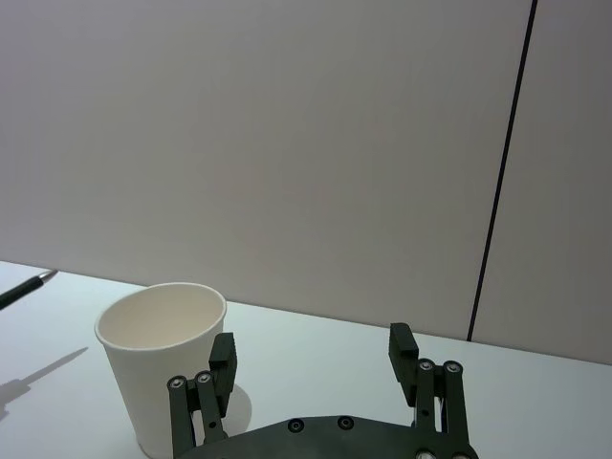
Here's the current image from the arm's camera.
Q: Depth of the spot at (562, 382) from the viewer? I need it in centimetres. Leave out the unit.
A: 36.5
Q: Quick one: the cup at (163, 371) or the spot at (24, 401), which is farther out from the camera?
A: spot at (24, 401)
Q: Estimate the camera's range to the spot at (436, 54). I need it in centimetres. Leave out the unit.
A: 33.1
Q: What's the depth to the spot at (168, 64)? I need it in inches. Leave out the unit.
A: 16.0
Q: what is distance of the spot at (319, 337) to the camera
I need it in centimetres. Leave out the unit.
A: 43.0
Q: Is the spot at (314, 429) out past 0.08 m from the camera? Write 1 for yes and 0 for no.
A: 1
